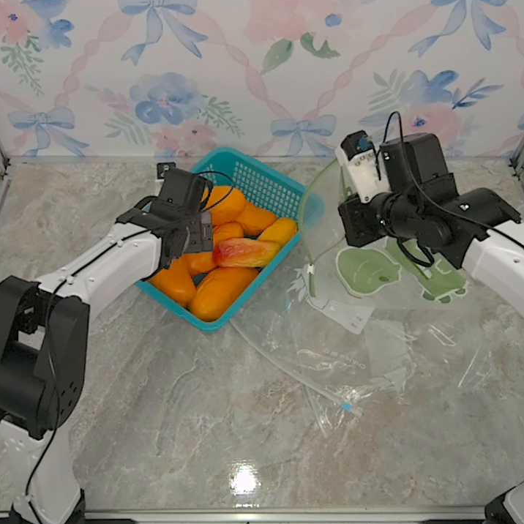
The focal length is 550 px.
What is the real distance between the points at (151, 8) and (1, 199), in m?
0.531
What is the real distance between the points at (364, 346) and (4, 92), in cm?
87.2
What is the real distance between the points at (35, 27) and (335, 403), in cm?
84.9
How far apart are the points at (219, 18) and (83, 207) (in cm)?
47.5
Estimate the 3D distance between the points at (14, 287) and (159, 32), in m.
0.657
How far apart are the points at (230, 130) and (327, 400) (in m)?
0.614
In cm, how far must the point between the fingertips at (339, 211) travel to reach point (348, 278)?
11.3
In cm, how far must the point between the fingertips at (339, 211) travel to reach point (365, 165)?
11.8
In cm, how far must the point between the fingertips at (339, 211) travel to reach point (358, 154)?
13.5
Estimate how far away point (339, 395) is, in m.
0.872
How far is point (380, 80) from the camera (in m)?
1.111
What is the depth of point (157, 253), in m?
0.678
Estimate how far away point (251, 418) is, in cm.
87.7
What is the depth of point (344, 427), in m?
0.868
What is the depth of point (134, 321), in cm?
98.6
